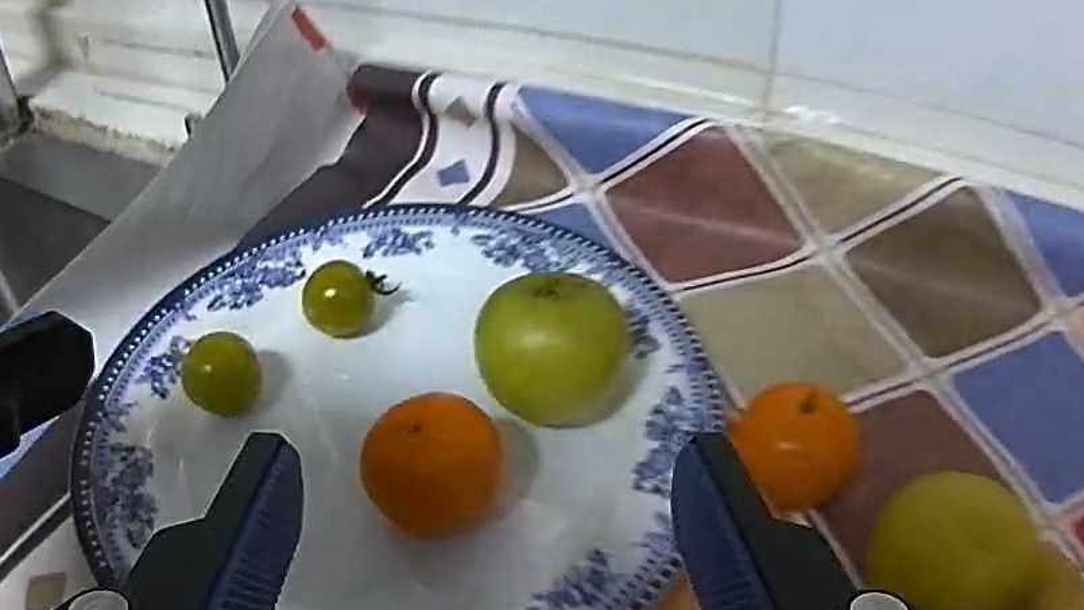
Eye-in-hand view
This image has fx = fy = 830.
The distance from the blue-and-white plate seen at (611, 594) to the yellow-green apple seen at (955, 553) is 94 millimetres.
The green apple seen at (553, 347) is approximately 50 millimetres in width.
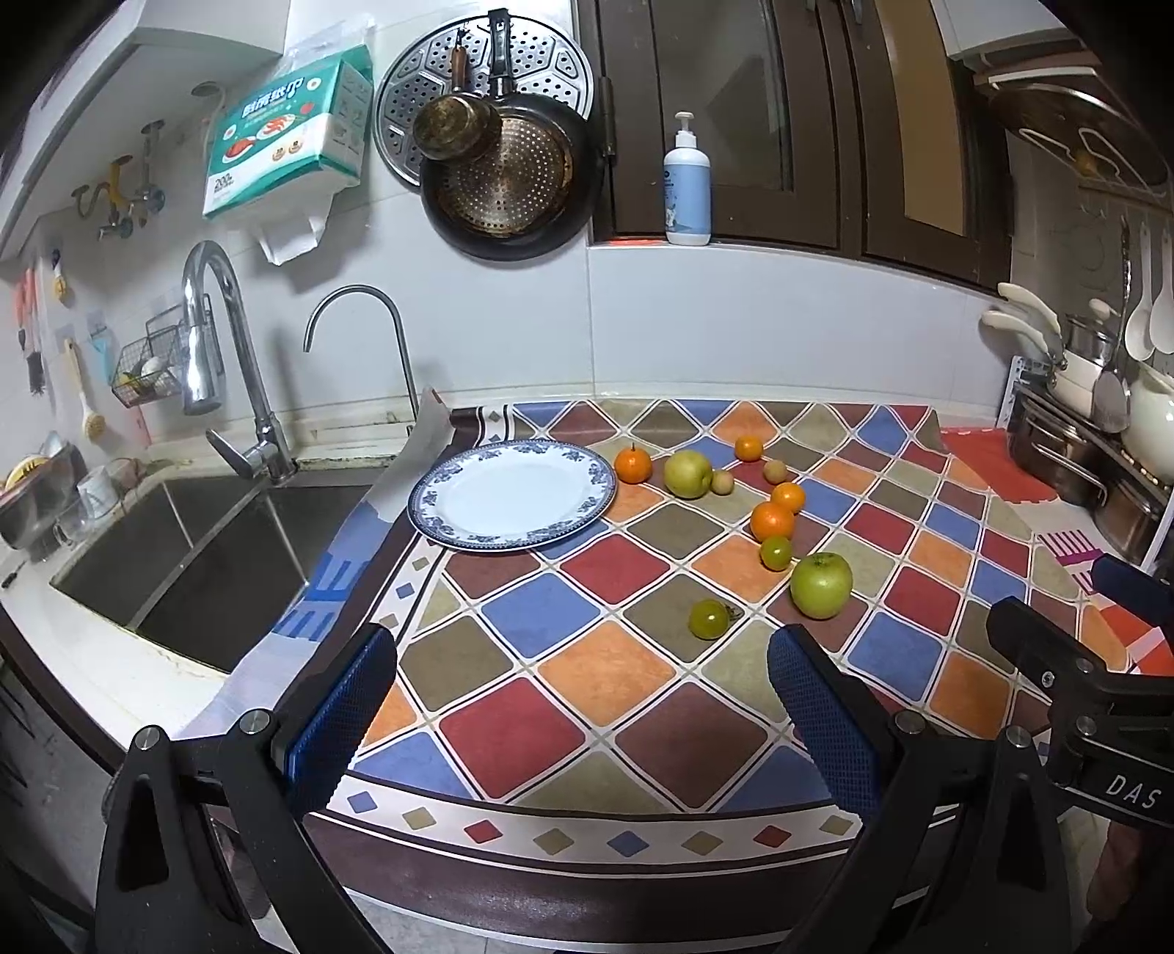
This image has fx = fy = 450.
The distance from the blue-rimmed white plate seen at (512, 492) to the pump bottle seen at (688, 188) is 435 millimetres.
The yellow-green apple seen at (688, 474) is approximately 52 millimetres in width.
